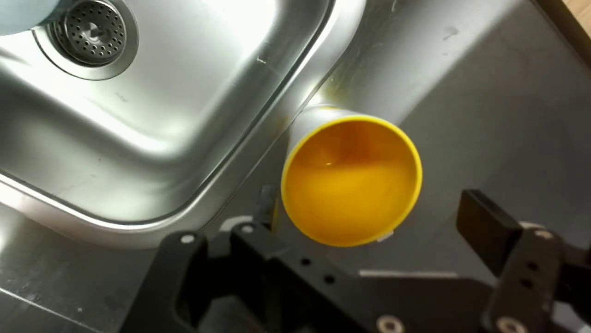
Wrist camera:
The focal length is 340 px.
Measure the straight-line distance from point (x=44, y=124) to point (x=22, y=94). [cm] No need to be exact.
around 5 centimetres

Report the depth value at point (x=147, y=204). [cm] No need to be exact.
around 39 centimetres

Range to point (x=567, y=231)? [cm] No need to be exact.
around 40 centimetres

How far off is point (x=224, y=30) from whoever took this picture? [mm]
around 421 millimetres

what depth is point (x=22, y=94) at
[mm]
around 417 millimetres

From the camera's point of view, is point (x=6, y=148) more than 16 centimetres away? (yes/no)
yes

